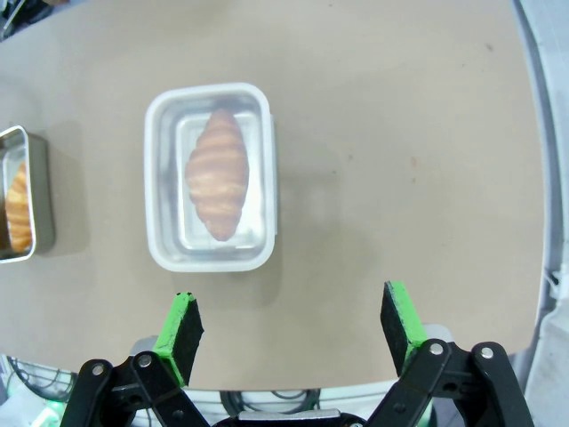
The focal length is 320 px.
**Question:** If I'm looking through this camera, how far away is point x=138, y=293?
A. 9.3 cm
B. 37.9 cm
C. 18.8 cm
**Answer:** B

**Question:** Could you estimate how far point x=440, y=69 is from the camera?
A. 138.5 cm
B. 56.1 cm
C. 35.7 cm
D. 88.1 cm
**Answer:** C

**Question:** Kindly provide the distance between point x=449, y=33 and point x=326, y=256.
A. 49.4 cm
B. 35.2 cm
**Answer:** B

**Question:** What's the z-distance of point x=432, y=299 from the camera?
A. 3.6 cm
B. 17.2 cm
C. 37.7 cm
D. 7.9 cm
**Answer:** C

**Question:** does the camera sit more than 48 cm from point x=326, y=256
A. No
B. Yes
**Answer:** A

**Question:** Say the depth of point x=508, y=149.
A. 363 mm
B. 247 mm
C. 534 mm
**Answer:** A

